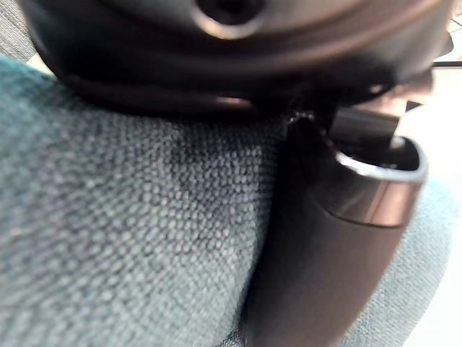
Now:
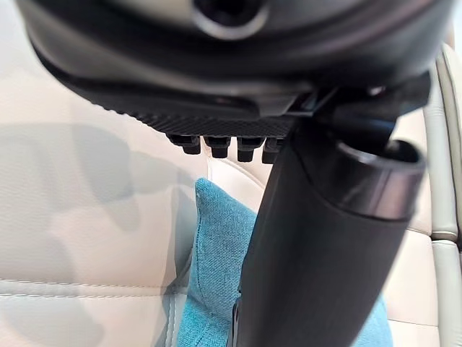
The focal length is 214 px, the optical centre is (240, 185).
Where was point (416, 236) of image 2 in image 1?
hidden
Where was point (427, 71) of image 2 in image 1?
on the gripper
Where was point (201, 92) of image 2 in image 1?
on the gripper
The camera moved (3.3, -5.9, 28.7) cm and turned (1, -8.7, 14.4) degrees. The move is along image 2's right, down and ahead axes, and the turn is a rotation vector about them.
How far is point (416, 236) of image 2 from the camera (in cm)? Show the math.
Same point in image 1: hidden, so can't triangulate
Depth by eye ≈ 49.3 cm
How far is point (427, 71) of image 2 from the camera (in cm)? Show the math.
Same point in image 1: it moves with the camera, so can't triangulate
Depth by eye ≈ 4.7 cm
